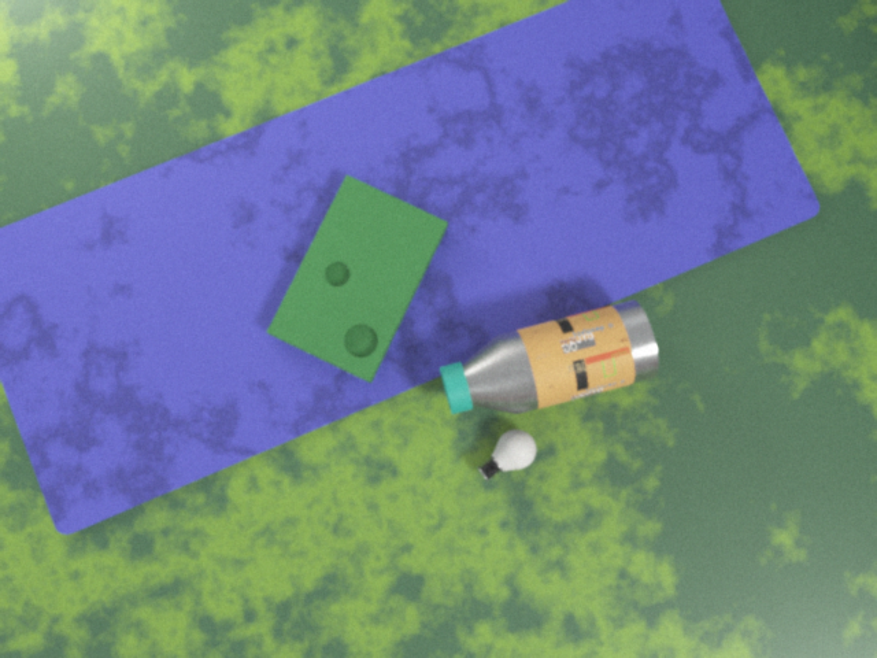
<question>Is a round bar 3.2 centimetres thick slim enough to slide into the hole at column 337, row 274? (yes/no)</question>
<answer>no</answer>
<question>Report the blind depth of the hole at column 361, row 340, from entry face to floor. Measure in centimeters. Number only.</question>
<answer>0.5</answer>
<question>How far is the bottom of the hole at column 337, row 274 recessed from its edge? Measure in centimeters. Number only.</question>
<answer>0.5</answer>
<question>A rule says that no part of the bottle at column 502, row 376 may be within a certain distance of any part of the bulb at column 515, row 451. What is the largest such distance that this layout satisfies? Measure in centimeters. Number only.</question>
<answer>1.2</answer>
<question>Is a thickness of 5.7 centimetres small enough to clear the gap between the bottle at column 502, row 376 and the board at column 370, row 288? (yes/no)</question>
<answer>no</answer>
